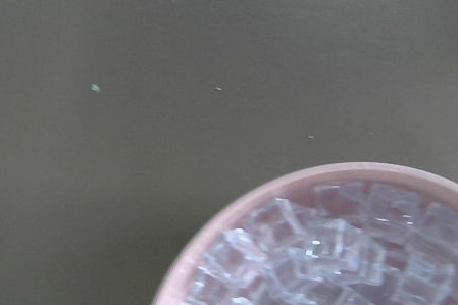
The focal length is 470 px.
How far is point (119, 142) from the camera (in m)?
0.32
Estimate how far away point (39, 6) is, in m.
0.33
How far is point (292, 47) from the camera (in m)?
0.32
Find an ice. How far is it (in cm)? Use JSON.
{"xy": [235, 259], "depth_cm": 24.3}
